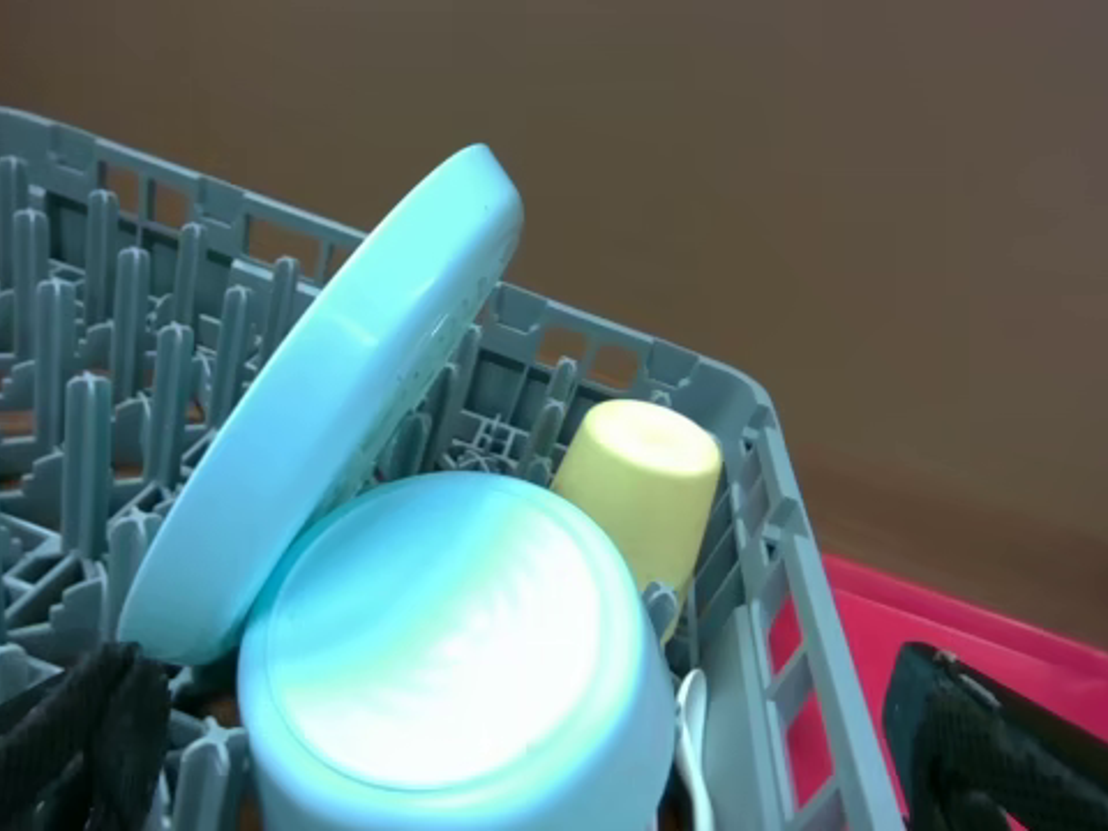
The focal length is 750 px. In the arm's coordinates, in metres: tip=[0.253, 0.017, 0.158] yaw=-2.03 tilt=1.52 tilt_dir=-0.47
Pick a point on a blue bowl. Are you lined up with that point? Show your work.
Blue bowl: pixel (458, 670)
Going straight down, the gripper lands: below the picture
Offset right in the picture ≈ 0.003 m
Offset up in the picture ≈ 0.053 m
Picture right, in the arm's axes = (cos(yaw), sin(yaw)) = (cos(-2.03), sin(-2.03)) = (-0.443, -0.896)
Picture up, in the arm's axes = (-sin(yaw), cos(yaw)) = (0.896, -0.443)
Move = offset right · picture right + offset up · picture up = 0.003 · (-0.443, -0.896) + 0.053 · (0.896, -0.443) = (0.046, -0.026) m
New position = tip + move = (0.253, 0.017) + (0.046, -0.026) = (0.299, -0.009) m
Length of the move = √(0.046² + (-0.026)²) = 0.053 m
Lined up (within 0.02 m)? 0.053 ≥ 0.02, so no
